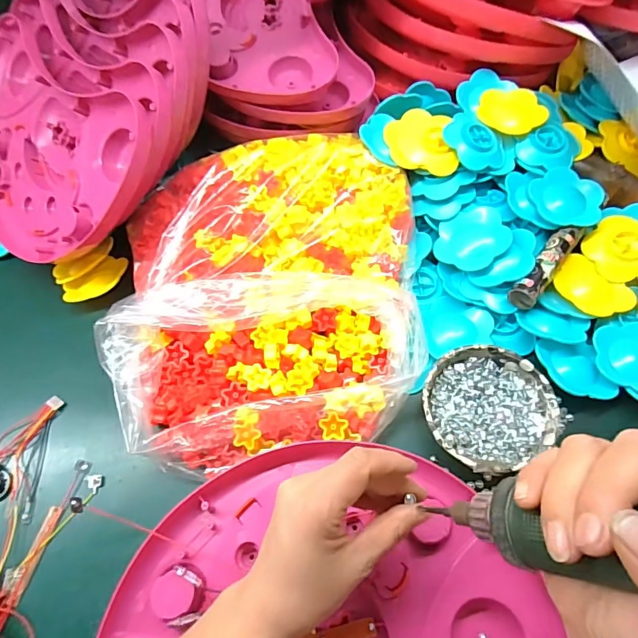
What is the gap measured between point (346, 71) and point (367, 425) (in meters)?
0.439

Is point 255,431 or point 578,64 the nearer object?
point 255,431

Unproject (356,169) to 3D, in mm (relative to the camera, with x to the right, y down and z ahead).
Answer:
(44, -175, 506)

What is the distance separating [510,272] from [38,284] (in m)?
0.539

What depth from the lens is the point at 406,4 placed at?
1.786 ft

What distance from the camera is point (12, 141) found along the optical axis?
0.540 meters

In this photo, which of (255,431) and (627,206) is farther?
(627,206)

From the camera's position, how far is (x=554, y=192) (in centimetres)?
49.5

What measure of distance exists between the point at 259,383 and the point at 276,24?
1.562 feet

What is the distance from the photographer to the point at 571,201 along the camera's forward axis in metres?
0.490

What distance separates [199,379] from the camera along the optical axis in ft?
1.427

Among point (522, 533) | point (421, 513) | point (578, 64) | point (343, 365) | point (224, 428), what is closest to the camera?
point (522, 533)

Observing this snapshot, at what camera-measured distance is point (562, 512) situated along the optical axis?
178 millimetres

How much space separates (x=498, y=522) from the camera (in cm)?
20.9

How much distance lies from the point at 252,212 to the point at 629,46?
56.7 centimetres

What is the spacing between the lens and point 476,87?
53.7 centimetres

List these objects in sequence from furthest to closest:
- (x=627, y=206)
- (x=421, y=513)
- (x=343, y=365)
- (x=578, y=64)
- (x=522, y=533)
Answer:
(x=578, y=64), (x=627, y=206), (x=343, y=365), (x=421, y=513), (x=522, y=533)

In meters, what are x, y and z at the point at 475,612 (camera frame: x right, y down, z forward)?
(0.125, 0.235, 0.347)

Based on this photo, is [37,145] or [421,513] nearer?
[421,513]

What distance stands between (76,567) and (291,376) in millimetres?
254

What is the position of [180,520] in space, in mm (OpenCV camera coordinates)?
(-115, 166, 356)

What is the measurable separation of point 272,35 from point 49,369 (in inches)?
19.43

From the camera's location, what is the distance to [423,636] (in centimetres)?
32.1
